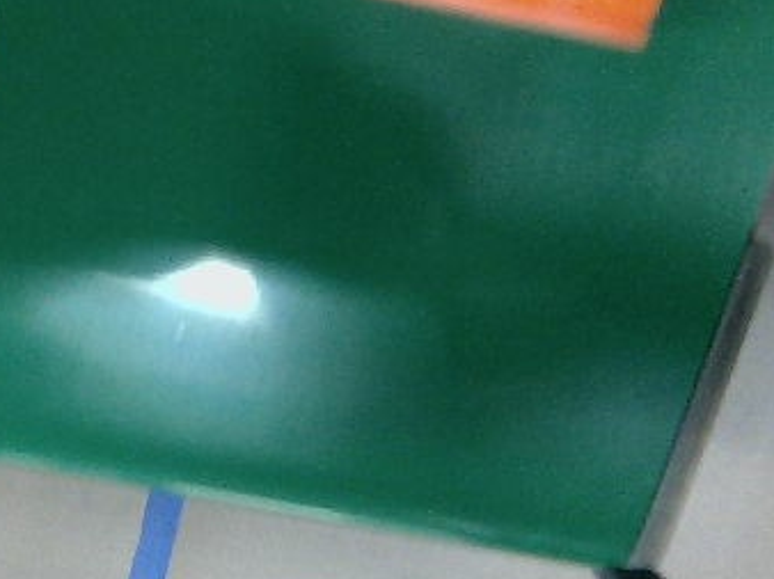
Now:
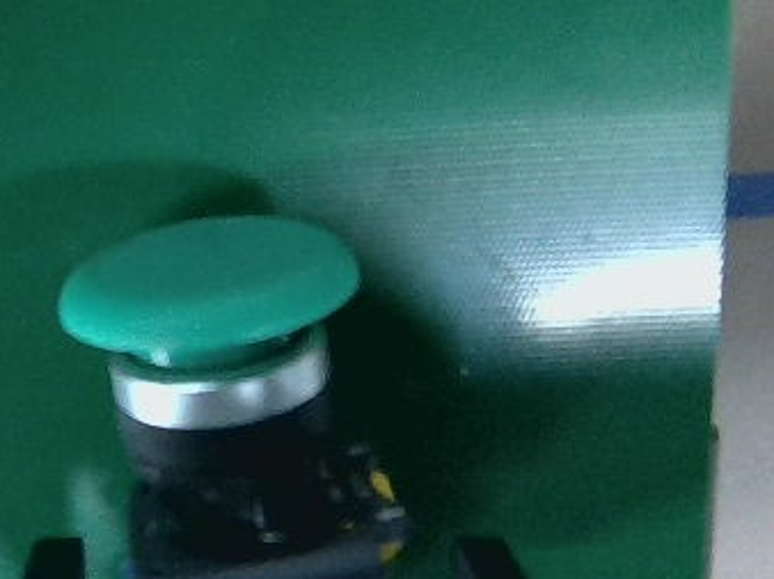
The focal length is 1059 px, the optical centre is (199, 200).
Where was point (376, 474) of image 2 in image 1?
moved
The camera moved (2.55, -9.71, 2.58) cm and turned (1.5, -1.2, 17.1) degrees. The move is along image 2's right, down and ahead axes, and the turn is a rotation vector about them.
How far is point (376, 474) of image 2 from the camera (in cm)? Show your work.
Same point in image 1: it moved, so can't triangulate
Depth by eye: about 14.9 cm
